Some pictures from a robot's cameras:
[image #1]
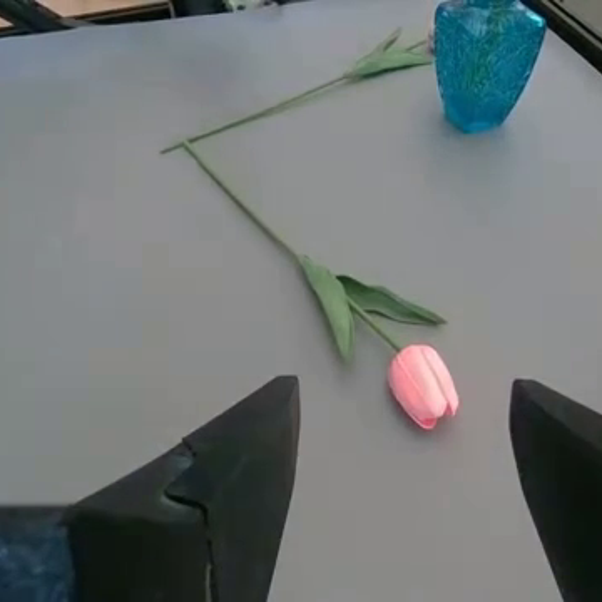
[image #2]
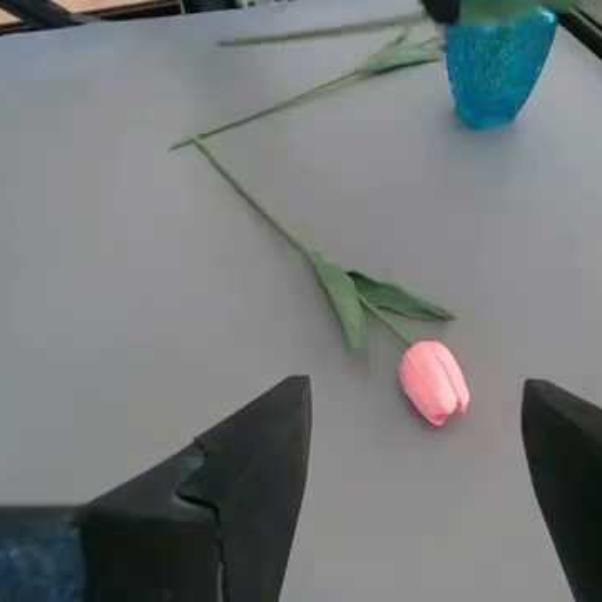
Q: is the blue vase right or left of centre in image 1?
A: right
